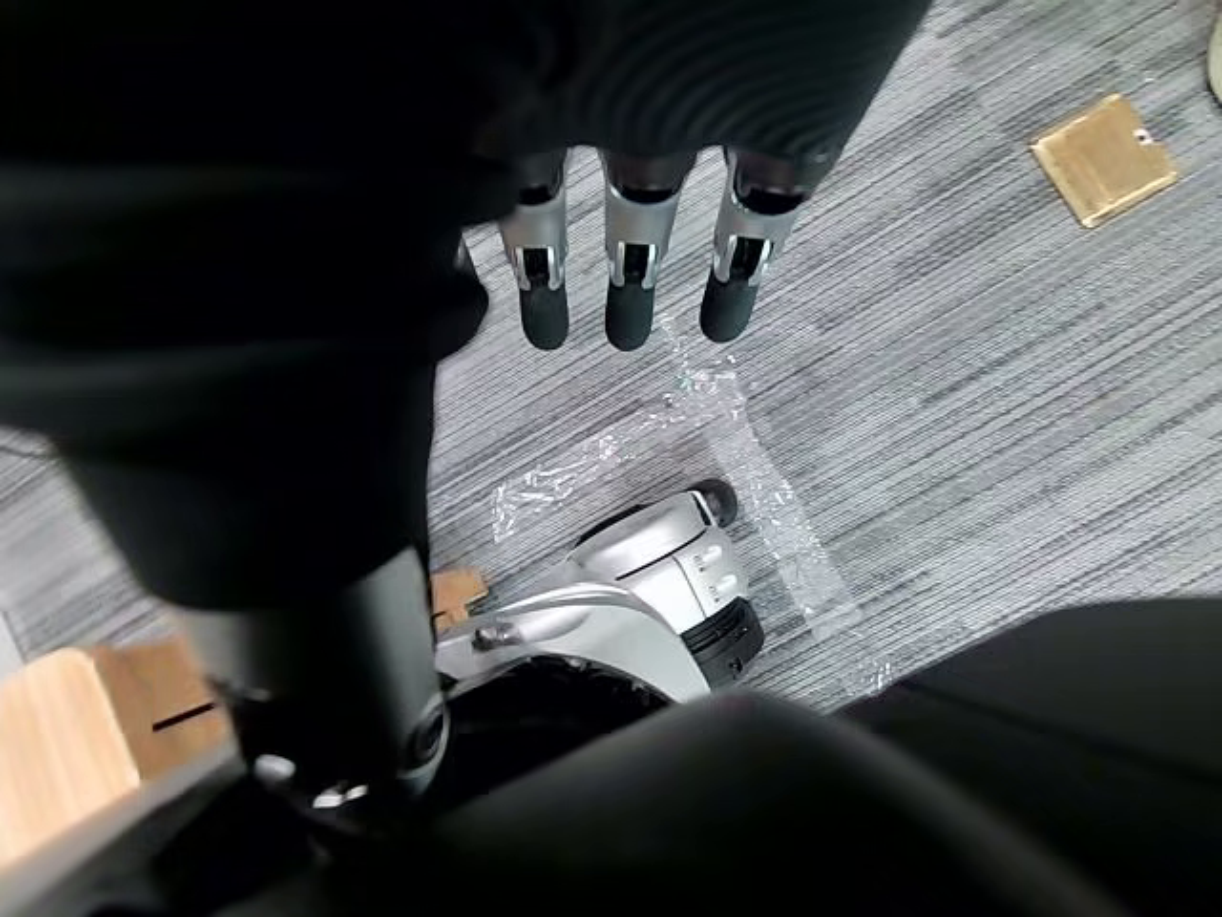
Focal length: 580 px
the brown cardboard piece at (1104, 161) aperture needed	11.5 cm.
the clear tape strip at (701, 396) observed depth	68.3 cm.
